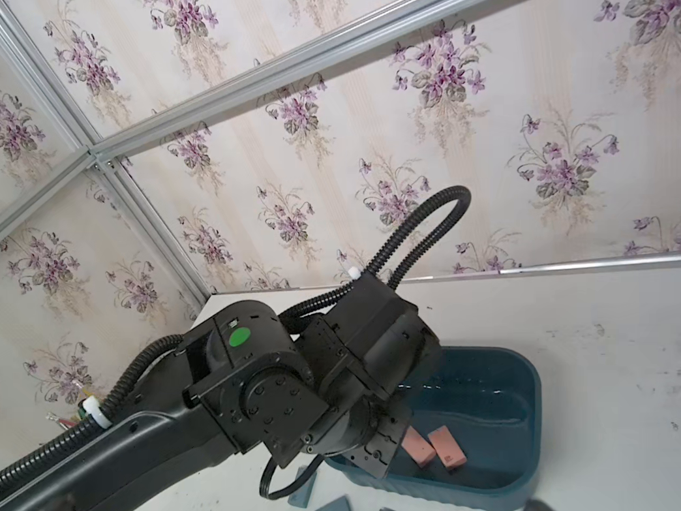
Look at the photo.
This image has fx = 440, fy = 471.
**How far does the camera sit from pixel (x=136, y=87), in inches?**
It's roughly 28.8 in from the lens.

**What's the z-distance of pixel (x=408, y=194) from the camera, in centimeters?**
It's roughly 72.2 cm from the lens.

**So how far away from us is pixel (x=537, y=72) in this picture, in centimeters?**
It's 57.1 cm away.

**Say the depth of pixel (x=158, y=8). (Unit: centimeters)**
Somewhere near 63.8 cm.

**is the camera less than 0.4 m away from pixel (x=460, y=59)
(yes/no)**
no

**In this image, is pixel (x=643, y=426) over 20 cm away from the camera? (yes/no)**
yes

